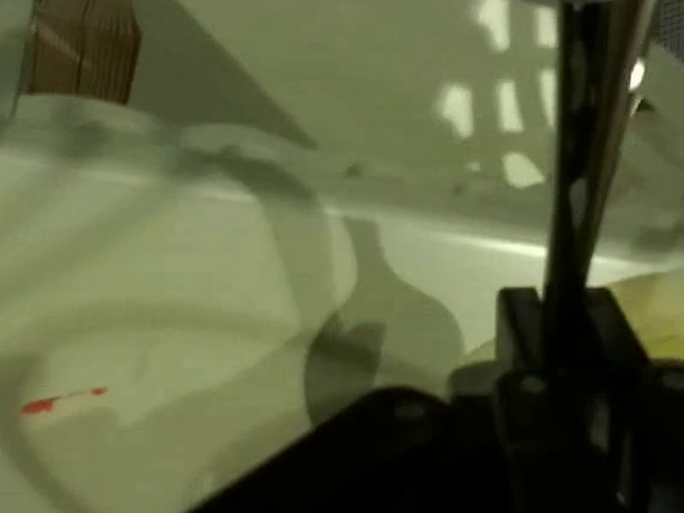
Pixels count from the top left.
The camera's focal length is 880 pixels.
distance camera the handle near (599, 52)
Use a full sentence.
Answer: The z-distance from the camera to the handle near (599, 52) is 12.5 cm.
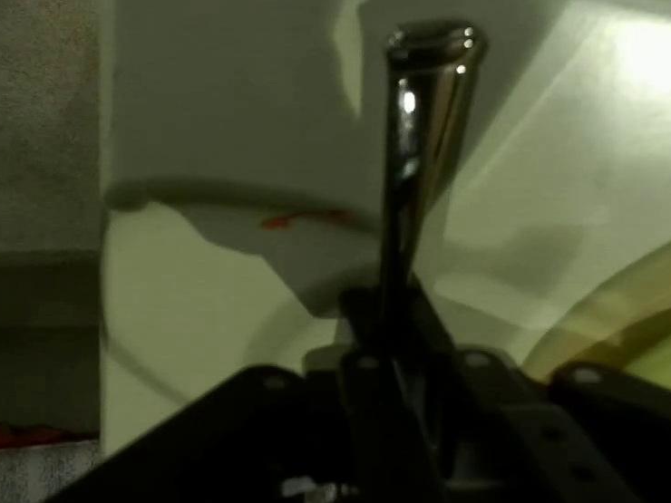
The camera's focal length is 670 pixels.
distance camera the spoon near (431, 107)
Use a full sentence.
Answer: The z-distance from the camera to the spoon near (431, 107) is 12.9 cm.
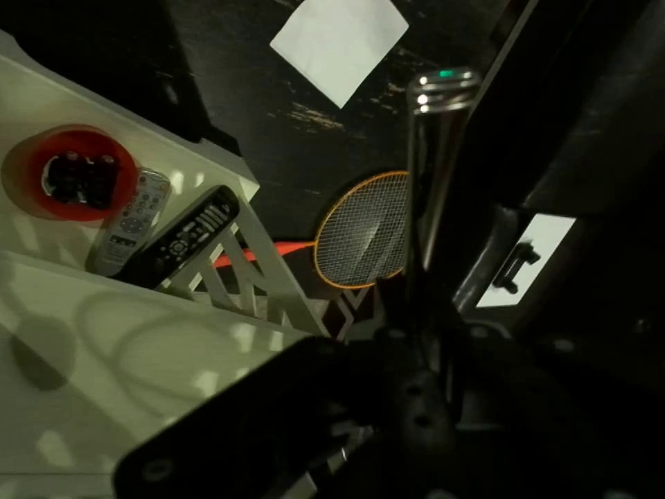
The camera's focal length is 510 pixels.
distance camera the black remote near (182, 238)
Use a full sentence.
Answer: The z-distance from the camera to the black remote near (182, 238) is 71.6 cm.
